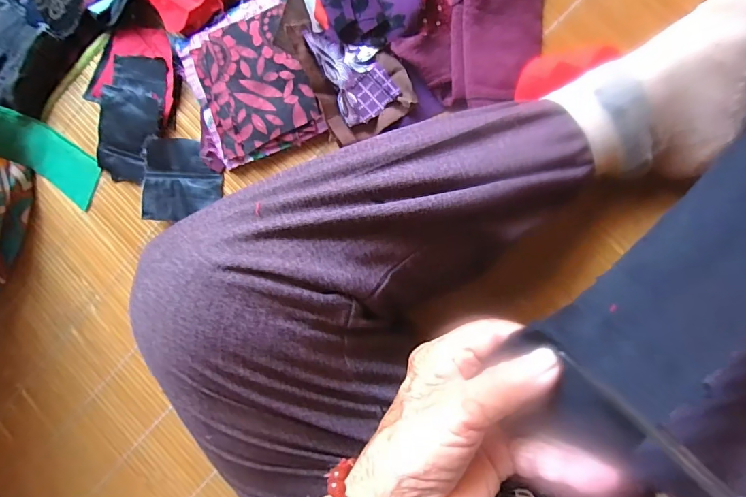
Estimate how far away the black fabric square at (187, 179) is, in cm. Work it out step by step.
Endpoints: (173, 137), (173, 222)
Actual size ≈ 7.7 cm
Apparent size = 222 - 137 = 85 px
Focal length ≈ 430 px
Distance from the camera = focal length * actual size / apparent size = 430 * 7.7 / 85 = 39.0 cm
